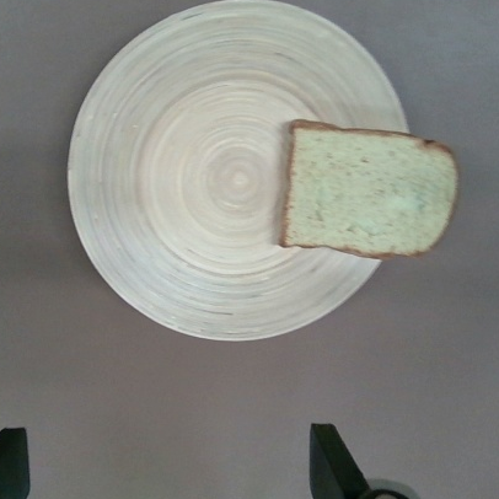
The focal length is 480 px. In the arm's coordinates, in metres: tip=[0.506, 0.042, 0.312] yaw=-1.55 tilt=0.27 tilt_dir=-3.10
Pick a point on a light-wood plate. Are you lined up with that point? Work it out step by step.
Light-wood plate: at (187, 200)
Going straight down, the gripper lands at: (187, 203)
Error right in the picture ~ -0.001 m
Error up in the picture ~ 0.003 m
Picture right, in the arm's axes = (cos(yaw), sin(yaw)) = (cos(-1.55), sin(-1.55)) = (0.021, -1.000)
Picture up, in the arm's axes = (-sin(yaw), cos(yaw)) = (1.000, 0.021)
Move = error right * picture right + error up * picture up = -0.001 * (0.021, -1.000) + 0.003 * (1.000, 0.021) = (0.003, 0.001) m
Goal = tip + move = (0.506, 0.042) + (0.003, 0.001) = (0.509, 0.043) m
Length of the move = sqrt(0.003**2 + 0.001**2) = 0.003 m
Lined up (within 0.02 m)? 0.003 < 0.02, so yes
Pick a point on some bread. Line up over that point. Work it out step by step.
Bread: at (366, 191)
Going straight down, the gripper lands at: (187, 203)
Error right in the picture ~ 0.157 m
Error up in the picture ~ 0.018 m
Picture right, in the arm's axes = (cos(yaw), sin(yaw)) = (cos(-1.55), sin(-1.55)) = (0.021, -1.000)
Picture up, in the arm's axes = (-sin(yaw), cos(yaw)) = (1.000, 0.021)
Move = error right * picture right + error up * picture up = 0.157 * (0.021, -1.000) + 0.018 * (1.000, 0.021) = (0.021, -0.157) m
Goal = tip + move = (0.506, 0.042) + (0.021, -0.157) = (0.527, -0.115) m
Length of the move = sqrt(0.021**2 + (-0.157)**2) = 0.158 m
Lined up already (within 0.02 m)? 0.158 >= 0.02, so no
